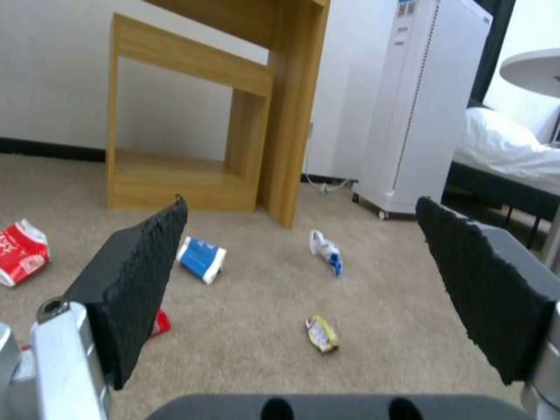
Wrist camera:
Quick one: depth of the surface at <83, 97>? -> The depth is 125.1 centimetres.
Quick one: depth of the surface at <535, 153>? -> The depth is 195.3 centimetres.
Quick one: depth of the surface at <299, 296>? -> The depth is 79.5 centimetres.
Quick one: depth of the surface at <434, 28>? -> The depth is 143.1 centimetres.
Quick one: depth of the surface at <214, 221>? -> The depth is 107.9 centimetres.
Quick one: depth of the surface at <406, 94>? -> The depth is 149.1 centimetres.
